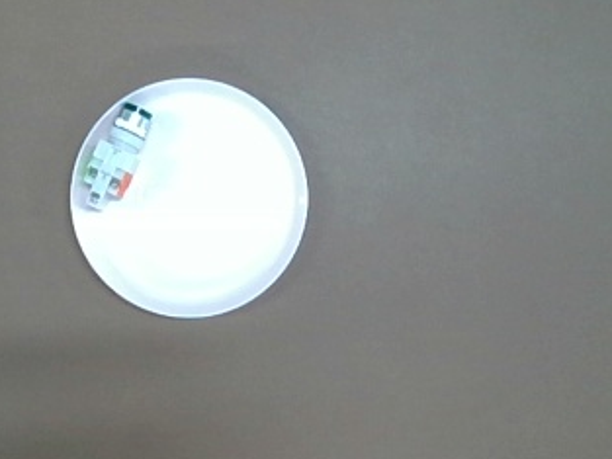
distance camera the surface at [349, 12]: 61.8 centimeters
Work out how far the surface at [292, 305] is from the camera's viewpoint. 61.3 centimeters
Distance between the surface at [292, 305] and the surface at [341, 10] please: 23.3 centimeters
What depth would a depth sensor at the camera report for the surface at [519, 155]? 63.4 centimeters
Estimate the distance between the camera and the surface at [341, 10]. 61.7 centimeters
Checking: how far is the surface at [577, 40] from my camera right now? 63.8 centimeters
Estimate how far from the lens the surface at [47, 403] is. 59.1 centimeters
